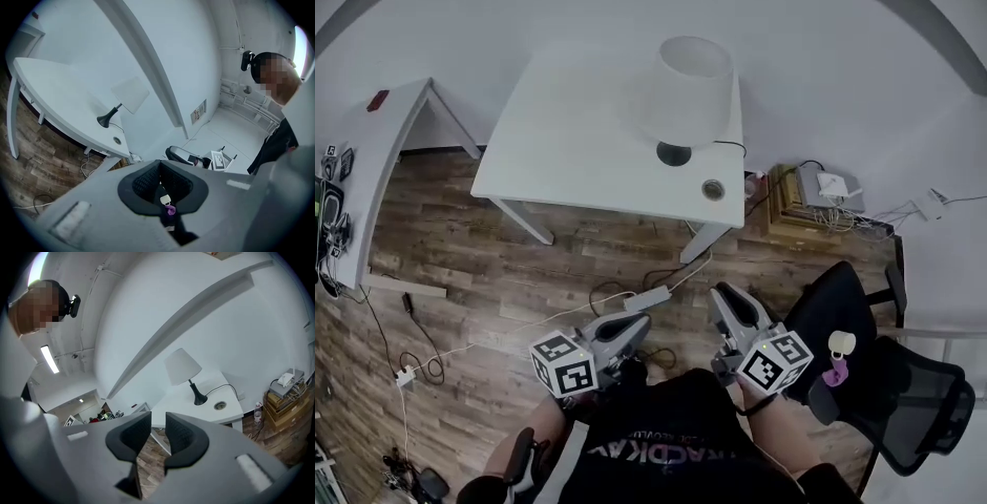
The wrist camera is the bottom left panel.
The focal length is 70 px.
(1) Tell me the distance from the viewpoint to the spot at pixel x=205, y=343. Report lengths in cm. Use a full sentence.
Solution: Seen from the camera, the spot at pixel x=205, y=343 lies at a depth of 62.6 centimeters.
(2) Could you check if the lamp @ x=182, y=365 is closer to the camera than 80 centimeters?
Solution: Yes.
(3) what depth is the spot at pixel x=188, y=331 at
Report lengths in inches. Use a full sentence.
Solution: The estimated depth of the spot at pixel x=188, y=331 from the camera is 26.6 inches.
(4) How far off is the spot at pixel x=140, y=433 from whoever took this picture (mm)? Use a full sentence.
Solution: The spot at pixel x=140, y=433 has a depth from the camera of 79 millimeters.
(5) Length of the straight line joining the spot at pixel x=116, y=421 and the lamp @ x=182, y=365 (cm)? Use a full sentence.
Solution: Going straight from the spot at pixel x=116, y=421 to the lamp @ x=182, y=365 covers 37.3 centimeters.
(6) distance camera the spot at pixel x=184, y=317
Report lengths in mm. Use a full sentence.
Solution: From the lens, the spot at pixel x=184, y=317 is about 635 millimeters away.
